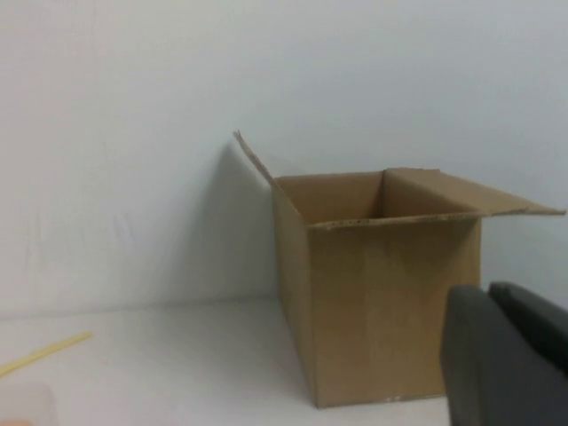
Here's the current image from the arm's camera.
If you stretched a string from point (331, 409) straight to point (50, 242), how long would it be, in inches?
16.8
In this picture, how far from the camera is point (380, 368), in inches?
19.5
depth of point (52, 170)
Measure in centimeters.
67.8
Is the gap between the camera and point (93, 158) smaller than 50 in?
yep
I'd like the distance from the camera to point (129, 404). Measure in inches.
20.4
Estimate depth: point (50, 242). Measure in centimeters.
70.1
